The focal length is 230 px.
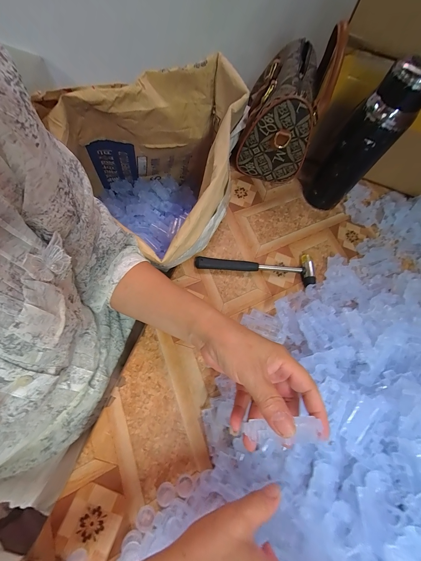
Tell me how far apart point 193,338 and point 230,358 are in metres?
0.053

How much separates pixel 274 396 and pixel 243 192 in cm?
39.3

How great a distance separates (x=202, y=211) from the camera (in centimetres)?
34.8

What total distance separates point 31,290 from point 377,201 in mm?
627

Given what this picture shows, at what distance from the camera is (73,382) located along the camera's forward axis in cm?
28.9

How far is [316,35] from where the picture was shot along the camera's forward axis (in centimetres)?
49.4

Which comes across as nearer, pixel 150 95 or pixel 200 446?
pixel 200 446

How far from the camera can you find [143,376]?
0.314 meters

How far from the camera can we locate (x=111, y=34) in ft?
1.170

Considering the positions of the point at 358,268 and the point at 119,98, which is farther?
the point at 119,98

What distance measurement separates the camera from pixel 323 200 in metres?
0.463

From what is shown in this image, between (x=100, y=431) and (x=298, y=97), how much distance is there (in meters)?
0.549

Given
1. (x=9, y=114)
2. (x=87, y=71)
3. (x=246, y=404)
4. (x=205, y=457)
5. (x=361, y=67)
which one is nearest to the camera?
(x=9, y=114)

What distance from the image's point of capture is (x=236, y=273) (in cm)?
39.6

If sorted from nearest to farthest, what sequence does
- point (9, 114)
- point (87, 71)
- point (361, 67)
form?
point (9, 114) → point (361, 67) → point (87, 71)

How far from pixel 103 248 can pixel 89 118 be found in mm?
469

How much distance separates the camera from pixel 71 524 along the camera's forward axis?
246 mm

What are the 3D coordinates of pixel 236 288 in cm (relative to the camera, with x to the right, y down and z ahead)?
(4.3, 1.3, 38.5)

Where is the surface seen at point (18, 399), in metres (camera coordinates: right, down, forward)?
(-0.173, 0.108, 0.207)

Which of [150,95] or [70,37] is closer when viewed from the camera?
[70,37]

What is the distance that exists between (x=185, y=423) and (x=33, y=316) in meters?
0.223

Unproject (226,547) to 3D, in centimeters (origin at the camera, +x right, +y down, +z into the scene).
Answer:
(1.2, 20.2, 17.4)

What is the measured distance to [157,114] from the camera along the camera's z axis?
54.1 cm
